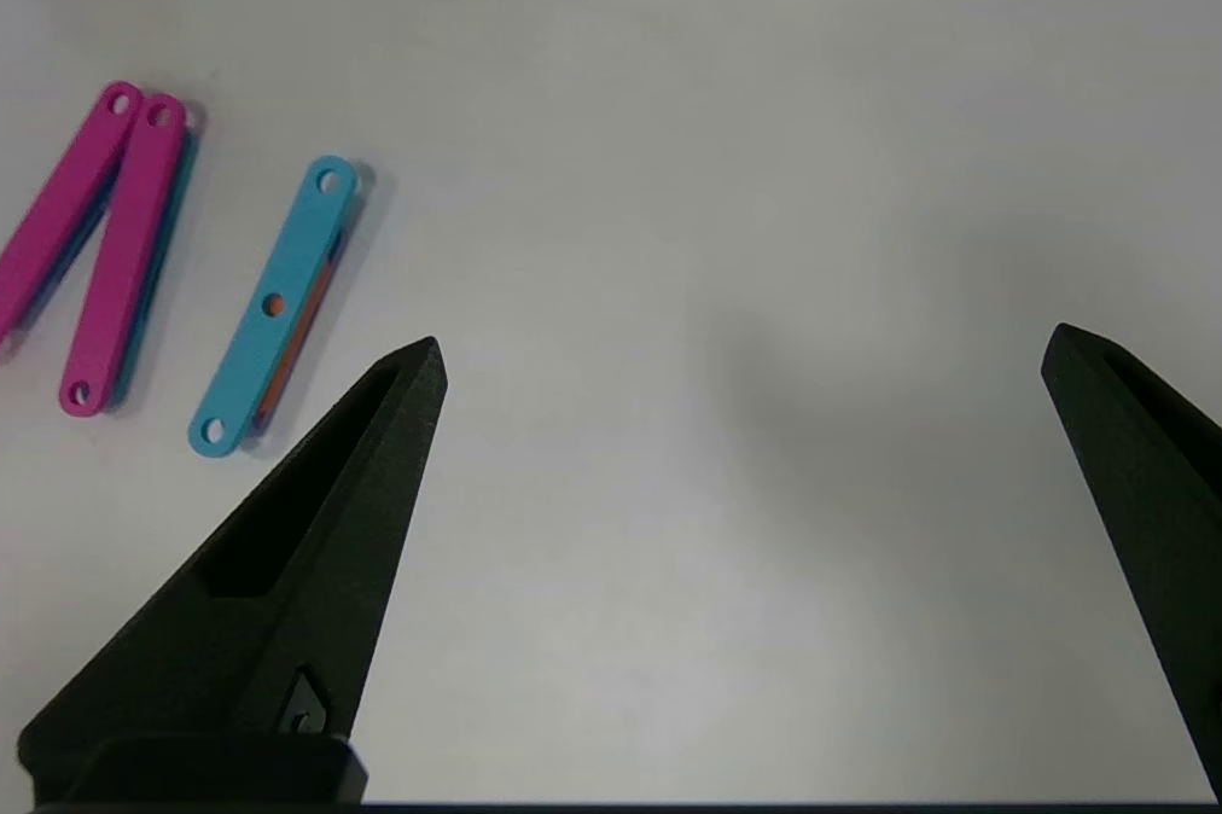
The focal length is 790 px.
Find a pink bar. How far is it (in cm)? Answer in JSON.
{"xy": [139, 199], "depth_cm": 30.1}
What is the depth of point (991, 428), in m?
0.252
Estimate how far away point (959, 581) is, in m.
0.246
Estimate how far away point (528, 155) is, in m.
0.292
